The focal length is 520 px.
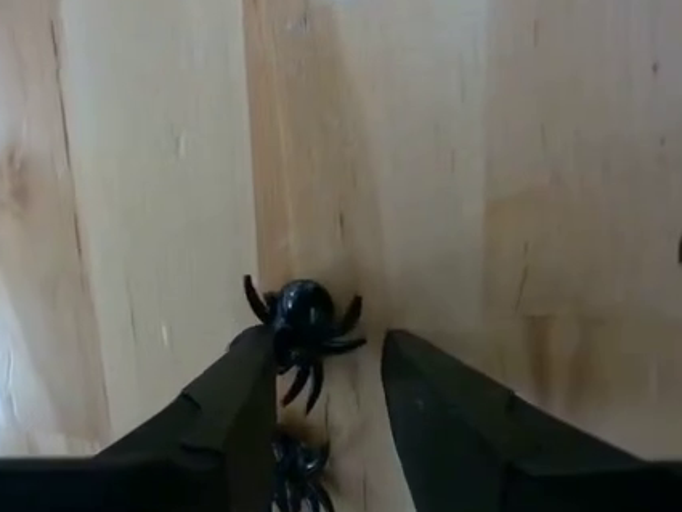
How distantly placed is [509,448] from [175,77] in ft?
0.300

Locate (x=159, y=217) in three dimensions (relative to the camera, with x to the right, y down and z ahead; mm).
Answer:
(-41, -9, 113)

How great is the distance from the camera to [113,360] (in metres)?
0.123

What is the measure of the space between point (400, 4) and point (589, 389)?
8.0cm

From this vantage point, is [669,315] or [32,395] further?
[32,395]

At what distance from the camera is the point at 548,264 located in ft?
0.329

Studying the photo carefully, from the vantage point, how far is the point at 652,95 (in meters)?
0.092

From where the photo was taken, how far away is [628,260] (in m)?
0.098

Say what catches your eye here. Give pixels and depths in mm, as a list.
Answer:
- black spider (300,315): 107 mm

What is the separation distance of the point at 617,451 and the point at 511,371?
4.1 cm

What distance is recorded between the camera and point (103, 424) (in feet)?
0.417

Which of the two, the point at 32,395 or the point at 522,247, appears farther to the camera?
the point at 32,395

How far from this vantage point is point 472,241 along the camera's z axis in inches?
4.01

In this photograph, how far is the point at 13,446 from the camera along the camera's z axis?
135 millimetres

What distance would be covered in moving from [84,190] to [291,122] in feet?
0.171

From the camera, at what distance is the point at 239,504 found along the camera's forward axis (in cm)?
6.2

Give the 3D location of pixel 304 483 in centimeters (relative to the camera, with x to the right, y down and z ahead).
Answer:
(-0.9, 5.1, 11.6)
